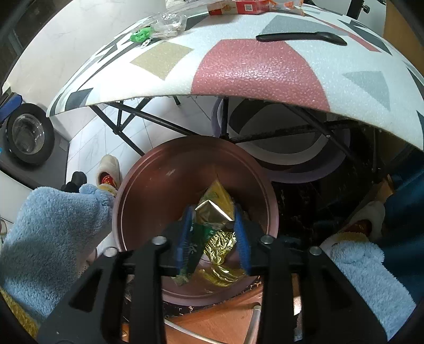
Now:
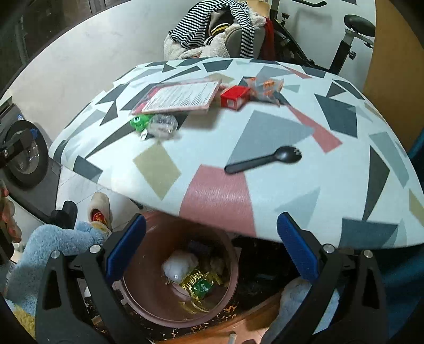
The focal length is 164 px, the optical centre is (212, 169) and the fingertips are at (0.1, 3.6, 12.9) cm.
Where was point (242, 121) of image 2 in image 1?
[266, 18]
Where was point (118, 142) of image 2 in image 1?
[115, 60]
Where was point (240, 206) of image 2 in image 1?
[291, 64]
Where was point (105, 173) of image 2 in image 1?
[97, 86]
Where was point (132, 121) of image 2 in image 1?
[133, 35]
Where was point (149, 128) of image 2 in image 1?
[153, 33]
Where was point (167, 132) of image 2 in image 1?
[175, 29]
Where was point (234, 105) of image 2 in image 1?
[254, 9]
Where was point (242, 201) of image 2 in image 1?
[293, 60]
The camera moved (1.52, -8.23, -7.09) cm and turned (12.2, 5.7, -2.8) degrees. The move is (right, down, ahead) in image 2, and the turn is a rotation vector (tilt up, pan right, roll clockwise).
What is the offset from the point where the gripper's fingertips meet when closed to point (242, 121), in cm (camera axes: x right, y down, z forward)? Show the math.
Match in image 1: (266, 18)
Lens distortion: too large to triangulate
Estimated depth: about 24.6 cm
Right of the camera: about 4.8 cm
Down from the camera: about -7.6 cm
From the fingertips = (right, down, depth) - fingertips = (4.8, -7.6, 24.6) - (0.1, 3.6, 12.9) = (4.7, -11.2, 11.7) cm
Between the fingers? no
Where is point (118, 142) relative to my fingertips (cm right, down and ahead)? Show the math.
Match in image 1: (115, 60)
Lens distortion: too large to triangulate
Estimated depth: about 25.8 cm
Right of the camera: about -17.1 cm
Down from the camera: about -4.8 cm
From the fingertips = (right, down, depth) - fingertips = (-17.1, -4.8, 25.8) - (0.1, 3.6, 12.9) = (-17.2, -8.4, 12.9) cm
Between the fingers? no
